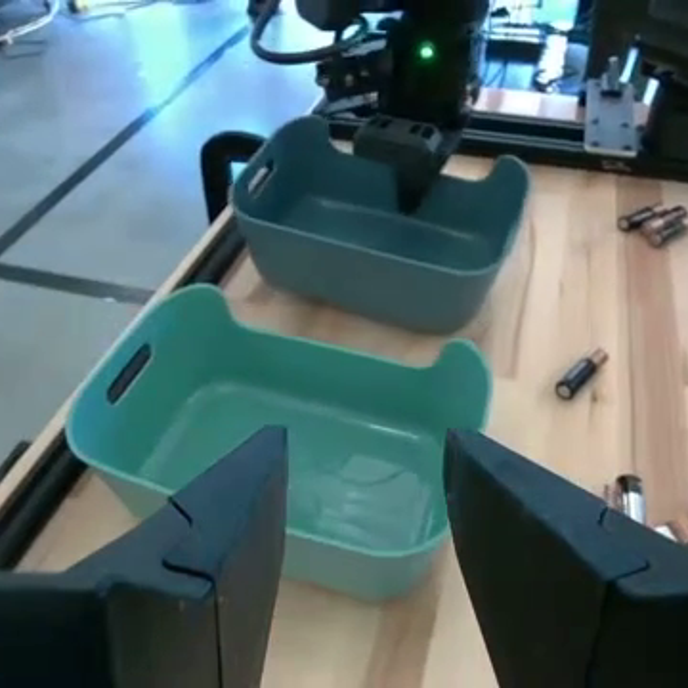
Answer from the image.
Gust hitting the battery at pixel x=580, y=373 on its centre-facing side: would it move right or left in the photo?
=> Right
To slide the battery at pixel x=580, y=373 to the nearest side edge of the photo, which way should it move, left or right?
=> Right
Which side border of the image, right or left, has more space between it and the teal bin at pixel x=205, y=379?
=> Right
